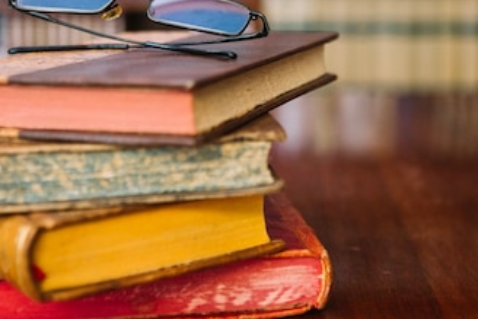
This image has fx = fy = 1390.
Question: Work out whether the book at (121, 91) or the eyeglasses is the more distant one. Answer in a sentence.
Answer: The eyeglasses are the more distant one.

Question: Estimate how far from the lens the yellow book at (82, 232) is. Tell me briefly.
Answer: About 63.6 centimetres.

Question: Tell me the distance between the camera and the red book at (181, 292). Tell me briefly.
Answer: Somewhere near 67.3 centimetres.

